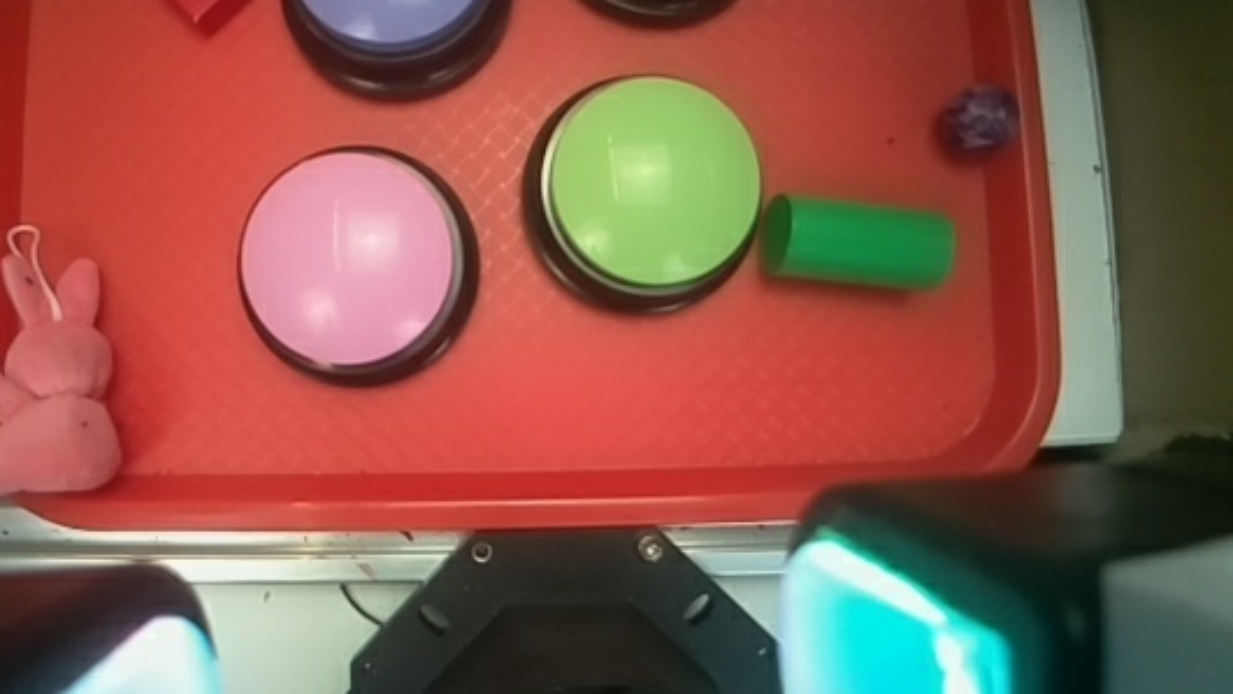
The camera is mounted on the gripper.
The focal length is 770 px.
What width must the gripper clear to close on the small dark green cylinder near column 860, row 237?
Answer: 2.9 cm
Grasp planning: width of the tiny purple ball near column 978, row 121?
Answer: 2.9 cm
gripper aperture needed for the green button near column 651, row 184?
Answer: 7.3 cm
depth from camera for the pink plush rabbit near column 49, row 398
Answer: 26.1 cm
What's the physical length of the small dark green cylinder near column 860, row 237?
Answer: 6.6 cm
